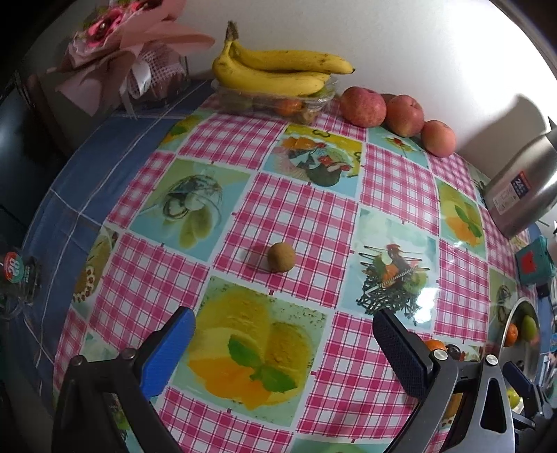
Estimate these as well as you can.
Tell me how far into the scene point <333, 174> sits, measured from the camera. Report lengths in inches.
10
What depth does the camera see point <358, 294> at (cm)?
19
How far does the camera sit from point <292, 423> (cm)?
14
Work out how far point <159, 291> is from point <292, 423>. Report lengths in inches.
7
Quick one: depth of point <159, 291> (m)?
0.18
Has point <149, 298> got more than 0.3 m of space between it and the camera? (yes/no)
no
